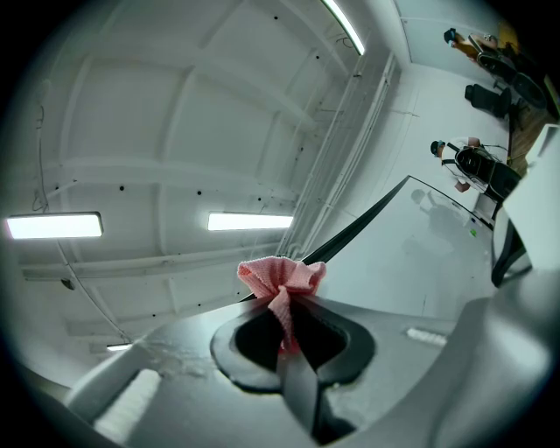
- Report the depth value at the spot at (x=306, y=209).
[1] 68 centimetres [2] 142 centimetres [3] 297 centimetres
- 3
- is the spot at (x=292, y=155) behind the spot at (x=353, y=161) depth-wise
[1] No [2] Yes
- 2
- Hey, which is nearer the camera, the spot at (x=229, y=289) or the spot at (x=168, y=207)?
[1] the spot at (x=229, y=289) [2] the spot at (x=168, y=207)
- 2
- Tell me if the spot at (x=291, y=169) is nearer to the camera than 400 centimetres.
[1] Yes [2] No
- 1
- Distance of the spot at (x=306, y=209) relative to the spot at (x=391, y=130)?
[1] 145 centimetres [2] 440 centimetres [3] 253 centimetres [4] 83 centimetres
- 3
